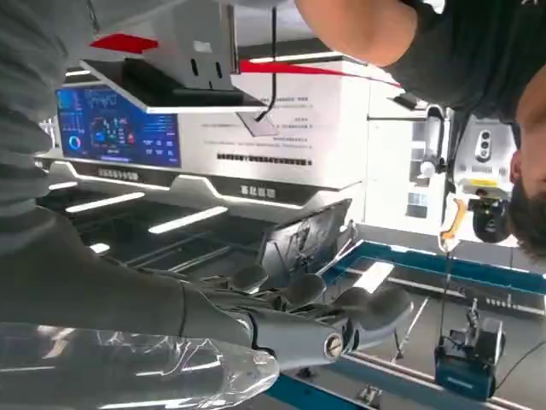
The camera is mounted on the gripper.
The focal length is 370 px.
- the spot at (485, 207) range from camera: 1.69 m
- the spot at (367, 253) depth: 4.13 m
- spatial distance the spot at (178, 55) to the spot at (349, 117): 4.73 m
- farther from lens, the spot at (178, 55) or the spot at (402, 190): the spot at (402, 190)
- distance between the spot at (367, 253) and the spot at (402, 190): 2.01 m
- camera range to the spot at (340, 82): 5.22 m
